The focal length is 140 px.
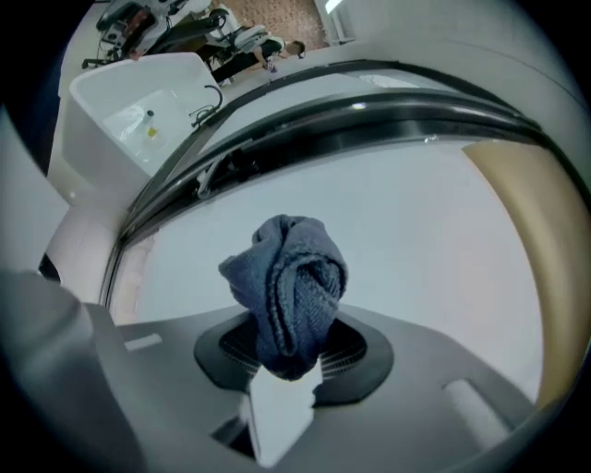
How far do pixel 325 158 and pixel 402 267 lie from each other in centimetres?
20.6

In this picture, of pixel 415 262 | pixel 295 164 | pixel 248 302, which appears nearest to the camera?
pixel 248 302

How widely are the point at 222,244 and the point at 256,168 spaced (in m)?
0.16

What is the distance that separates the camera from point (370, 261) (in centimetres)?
13.0

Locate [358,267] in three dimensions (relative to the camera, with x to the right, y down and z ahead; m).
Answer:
(0.064, 0.036, 0.132)

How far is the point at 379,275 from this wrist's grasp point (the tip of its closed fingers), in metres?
0.09

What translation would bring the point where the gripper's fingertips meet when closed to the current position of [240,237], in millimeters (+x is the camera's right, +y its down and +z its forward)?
(-79, -43, 103)

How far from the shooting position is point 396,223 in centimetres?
13.7

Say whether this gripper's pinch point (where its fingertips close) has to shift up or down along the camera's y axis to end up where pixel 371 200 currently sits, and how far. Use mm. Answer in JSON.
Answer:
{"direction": "up", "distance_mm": 93}

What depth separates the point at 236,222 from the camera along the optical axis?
0.757ft

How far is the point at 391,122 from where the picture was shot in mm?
202

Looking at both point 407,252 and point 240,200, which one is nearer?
point 407,252

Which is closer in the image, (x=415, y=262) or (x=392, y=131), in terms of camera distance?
(x=415, y=262)

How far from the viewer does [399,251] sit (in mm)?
123

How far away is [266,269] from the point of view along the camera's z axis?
78mm

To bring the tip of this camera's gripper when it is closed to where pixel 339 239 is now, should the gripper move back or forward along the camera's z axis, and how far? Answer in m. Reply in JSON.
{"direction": "forward", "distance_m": 0.047}

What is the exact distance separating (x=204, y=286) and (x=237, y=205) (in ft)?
0.51

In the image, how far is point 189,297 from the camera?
0.19m

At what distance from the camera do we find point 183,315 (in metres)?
0.17

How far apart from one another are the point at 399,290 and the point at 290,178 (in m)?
0.22

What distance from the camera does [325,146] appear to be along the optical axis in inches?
9.04

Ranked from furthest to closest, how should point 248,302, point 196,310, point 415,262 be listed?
point 196,310 > point 415,262 > point 248,302

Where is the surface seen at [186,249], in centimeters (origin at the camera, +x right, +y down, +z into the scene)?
(-22.9, 3.8, 25.0)

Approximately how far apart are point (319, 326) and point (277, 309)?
31mm

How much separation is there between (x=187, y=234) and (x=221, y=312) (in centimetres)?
21.7

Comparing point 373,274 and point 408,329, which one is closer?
point 408,329

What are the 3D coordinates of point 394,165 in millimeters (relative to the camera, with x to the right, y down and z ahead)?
(149, -99, 172)
